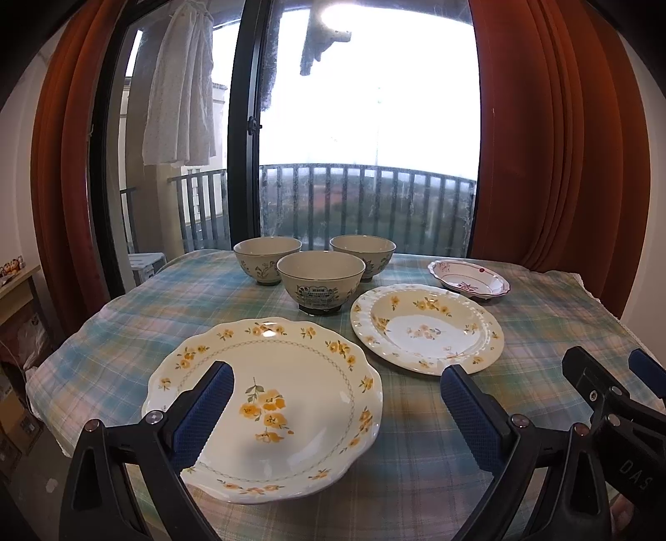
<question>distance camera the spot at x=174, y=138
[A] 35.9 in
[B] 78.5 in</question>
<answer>[A]</answer>
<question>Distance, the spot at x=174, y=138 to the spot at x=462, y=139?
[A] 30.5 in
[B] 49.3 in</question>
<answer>[B]</answer>
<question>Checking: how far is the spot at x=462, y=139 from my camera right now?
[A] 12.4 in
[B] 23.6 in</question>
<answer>[B]</answer>
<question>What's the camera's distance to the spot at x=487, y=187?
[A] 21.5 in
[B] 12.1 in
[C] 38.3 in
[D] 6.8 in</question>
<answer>[A]</answer>
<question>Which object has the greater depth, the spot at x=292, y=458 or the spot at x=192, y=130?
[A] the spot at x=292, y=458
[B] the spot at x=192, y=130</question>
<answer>[B]</answer>
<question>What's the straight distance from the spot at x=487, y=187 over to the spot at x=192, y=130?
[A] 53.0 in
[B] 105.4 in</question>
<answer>[A]</answer>
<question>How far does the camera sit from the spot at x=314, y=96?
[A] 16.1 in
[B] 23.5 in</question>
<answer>[B]</answer>
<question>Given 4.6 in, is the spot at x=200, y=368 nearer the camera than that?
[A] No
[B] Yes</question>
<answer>[A]</answer>
